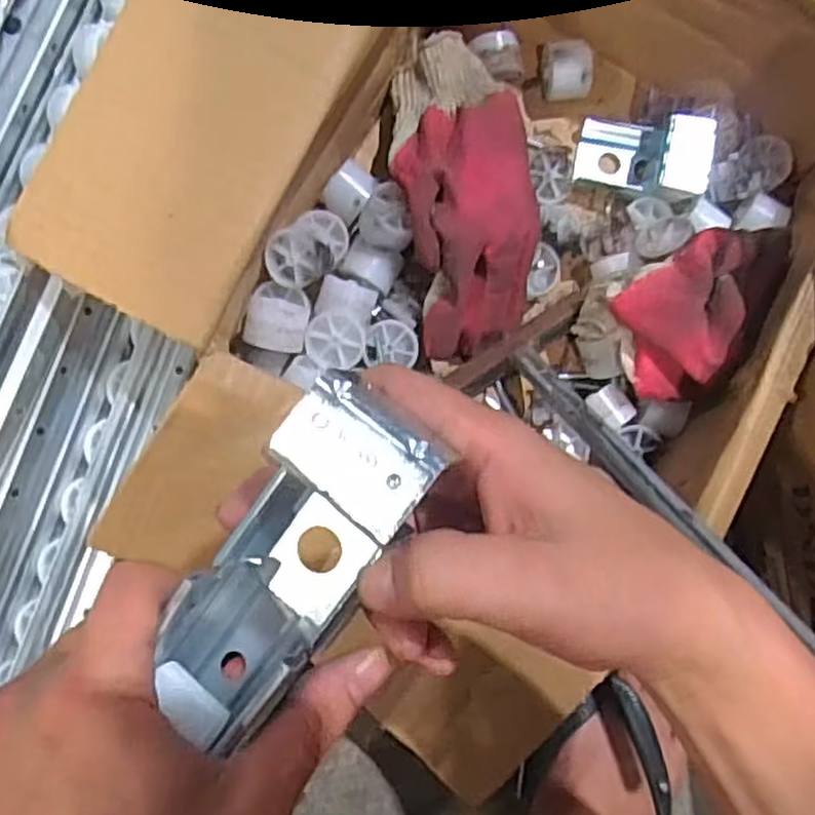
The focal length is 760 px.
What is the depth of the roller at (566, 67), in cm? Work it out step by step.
Edge pixels: (566, 39), (566, 101)
True size ≈ 4.0 cm
Apparent size = 101 - 39 = 62 px
Depth = focal length · true size / apparent size = 760 · 4.0 / 62 = 49.0 cm
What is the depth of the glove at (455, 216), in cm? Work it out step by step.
Edge pixels: (436, 33), (483, 347)
True size ≈ 19.6 cm
Apparent size = √((483 - 436)² + (347 - 33)²) = 317 px
Depth = focal length · true size / apparent size = 760 · 19.6 / 317 = 47.0 cm
